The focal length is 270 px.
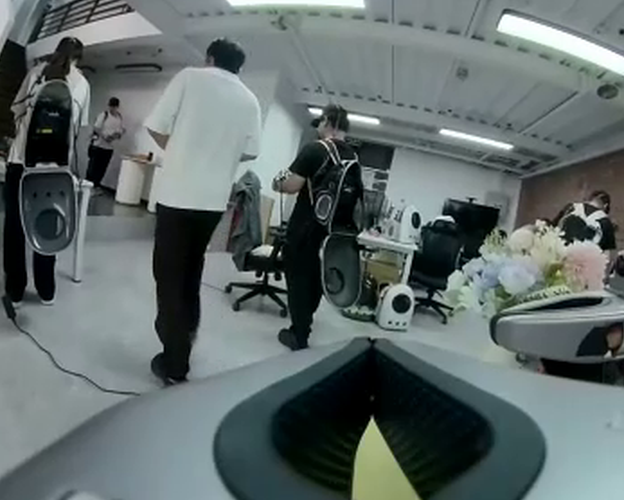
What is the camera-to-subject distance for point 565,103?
80.33 inches

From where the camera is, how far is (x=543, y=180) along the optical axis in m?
3.645

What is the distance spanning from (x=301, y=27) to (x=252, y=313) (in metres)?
2.690

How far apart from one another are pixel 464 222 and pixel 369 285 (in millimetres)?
3273

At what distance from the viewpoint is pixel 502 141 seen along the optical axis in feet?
10.599

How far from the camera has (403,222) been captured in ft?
8.365

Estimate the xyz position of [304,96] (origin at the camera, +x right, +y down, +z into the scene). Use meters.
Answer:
(-0.197, -2.570, 4.175)

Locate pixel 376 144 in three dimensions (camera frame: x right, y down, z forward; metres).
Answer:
(1.119, -1.877, 4.501)

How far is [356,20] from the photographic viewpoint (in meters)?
2.026

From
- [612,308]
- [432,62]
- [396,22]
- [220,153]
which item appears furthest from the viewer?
[432,62]

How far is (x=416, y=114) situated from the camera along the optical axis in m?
3.749

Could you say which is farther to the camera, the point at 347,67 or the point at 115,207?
the point at 115,207

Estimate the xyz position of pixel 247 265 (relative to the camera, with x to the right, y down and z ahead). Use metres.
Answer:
(-0.502, 0.121, 2.148)

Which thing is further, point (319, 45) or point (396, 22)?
point (319, 45)

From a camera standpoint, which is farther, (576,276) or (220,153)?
(220,153)

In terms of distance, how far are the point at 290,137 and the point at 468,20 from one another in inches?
132.16

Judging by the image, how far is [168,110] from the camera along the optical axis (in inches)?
39.99

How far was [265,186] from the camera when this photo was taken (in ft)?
13.789

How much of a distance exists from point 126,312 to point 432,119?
175.19 inches

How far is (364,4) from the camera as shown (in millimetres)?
1411

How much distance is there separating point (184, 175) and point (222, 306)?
1.333m

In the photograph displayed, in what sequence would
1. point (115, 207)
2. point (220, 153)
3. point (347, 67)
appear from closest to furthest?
point (220, 153)
point (347, 67)
point (115, 207)

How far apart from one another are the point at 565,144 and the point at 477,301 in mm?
5146
